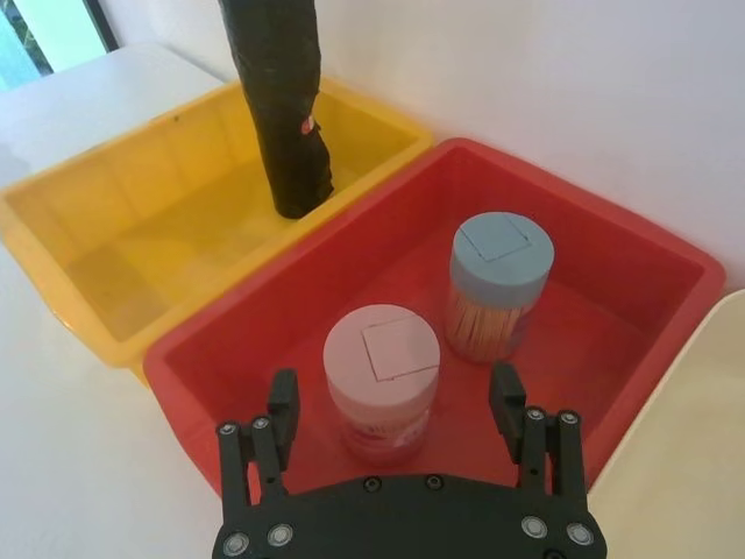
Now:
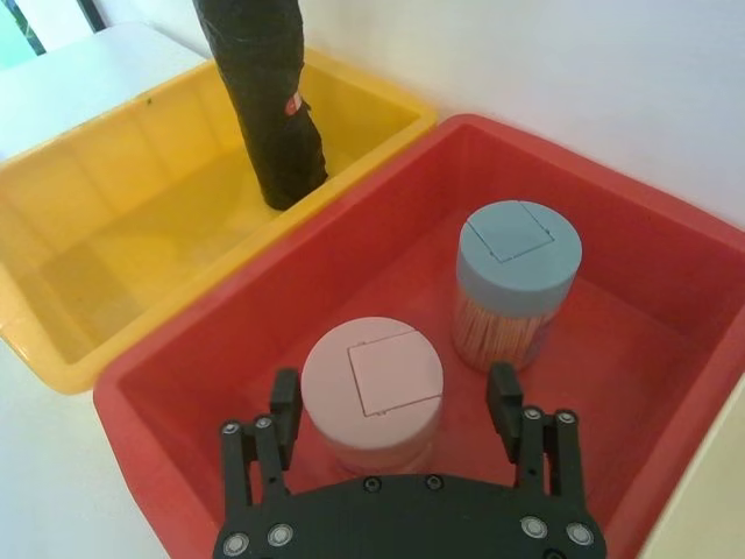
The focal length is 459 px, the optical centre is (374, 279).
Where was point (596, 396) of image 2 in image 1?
[568, 381]
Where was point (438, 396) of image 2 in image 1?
[436, 366]
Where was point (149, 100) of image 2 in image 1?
[176, 118]
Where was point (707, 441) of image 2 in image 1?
[649, 403]
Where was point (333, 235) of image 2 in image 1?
[343, 239]
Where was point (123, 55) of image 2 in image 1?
[140, 73]
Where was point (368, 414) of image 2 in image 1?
[379, 379]
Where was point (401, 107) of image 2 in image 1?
[401, 130]
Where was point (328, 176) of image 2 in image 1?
[335, 189]
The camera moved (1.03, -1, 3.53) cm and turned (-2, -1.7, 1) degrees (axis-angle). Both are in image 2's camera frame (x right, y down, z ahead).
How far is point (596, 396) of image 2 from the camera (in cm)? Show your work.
Same point in image 1: (568, 381)
Lens distortion: small
Without the rotation = (568, 381) rotated by (2, 1.7, -1) degrees = (584, 362)
Shift in y = 362 - 396 = -34 px
Pixels from centre = 362 - 279 = 83 px
Depth = (focal length * move down - pixels from centre * move ahead) / shift = (459 * (-1) - 83 * 3.53) / (-34) = (-459 - 292.99) / (-34) = -751.99 / (-34) = 22.1 cm
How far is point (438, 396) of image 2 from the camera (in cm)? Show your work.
Same point in image 1: (436, 366)
Lens distortion: small
Without the rotation = (436, 366) rotated by (2, 1.7, -1) degrees = (451, 349)
Shift in y = 349 - 396 = -47 px
Pixels from centre = 349 - 279 = 70 px
Depth = (focal length * move down - pixels from centre * move ahead) / shift = (459 * (-1) - 70 * 3.53) / (-47) = (-459 - 247.1) / (-47) = -706.1 / (-47) = 15.0 cm
